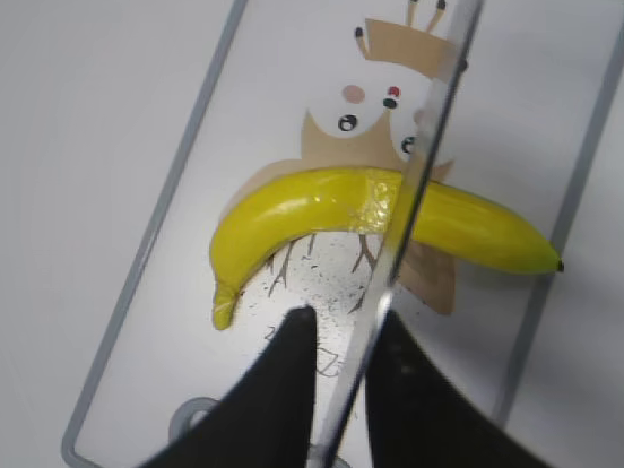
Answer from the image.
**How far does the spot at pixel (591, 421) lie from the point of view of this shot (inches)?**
I'd estimate 11.6 inches.

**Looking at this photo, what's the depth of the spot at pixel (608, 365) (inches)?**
Roughly 11.5 inches.

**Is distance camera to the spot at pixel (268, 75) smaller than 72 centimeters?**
Yes.

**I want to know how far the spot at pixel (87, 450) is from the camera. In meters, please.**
It's about 0.330 meters away.

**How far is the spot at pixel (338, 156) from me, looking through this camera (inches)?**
The depth is 12.3 inches.

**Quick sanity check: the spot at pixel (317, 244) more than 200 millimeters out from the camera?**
Yes.

